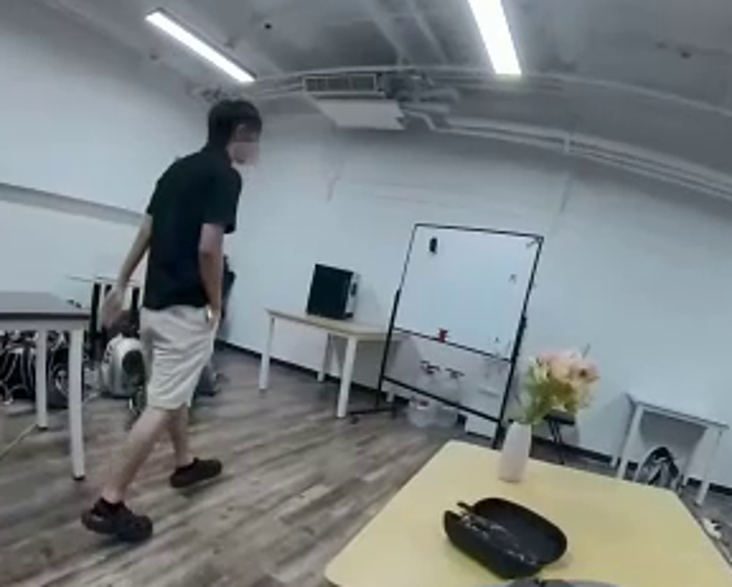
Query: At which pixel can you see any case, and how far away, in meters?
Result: [504, 539], 0.42 m
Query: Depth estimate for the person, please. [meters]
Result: 1.68 m
